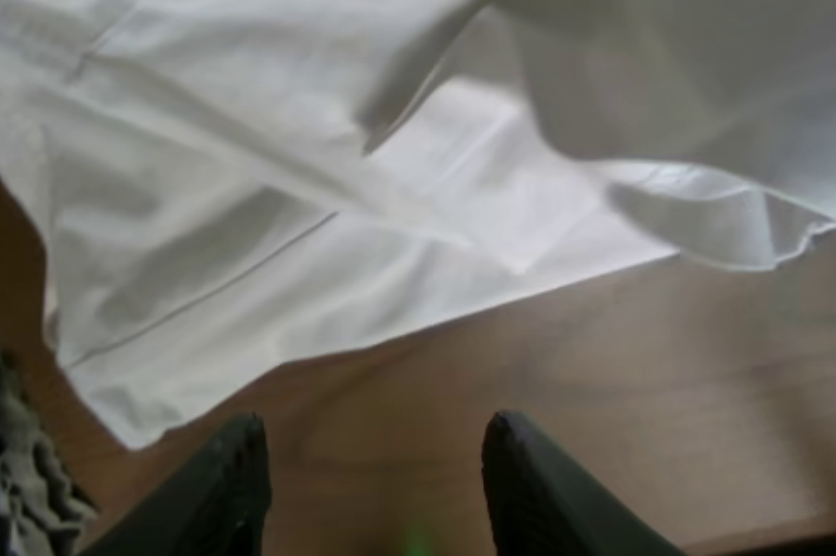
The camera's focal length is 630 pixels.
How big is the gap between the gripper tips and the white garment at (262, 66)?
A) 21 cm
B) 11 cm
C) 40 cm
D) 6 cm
B
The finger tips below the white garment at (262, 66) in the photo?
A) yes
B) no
A
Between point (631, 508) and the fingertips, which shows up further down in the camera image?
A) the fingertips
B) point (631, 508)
B
